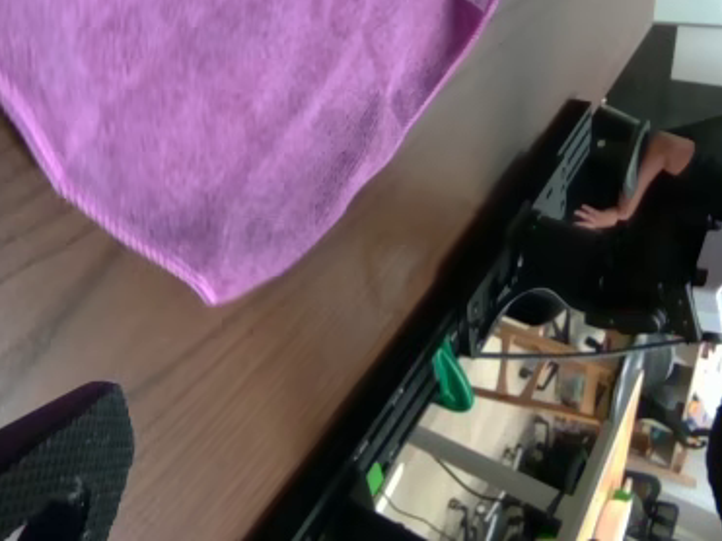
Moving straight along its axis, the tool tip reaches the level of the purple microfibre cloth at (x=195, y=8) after 15.4 cm.
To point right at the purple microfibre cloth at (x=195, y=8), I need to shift 7.5 cm to the left and 3.3 cm up.
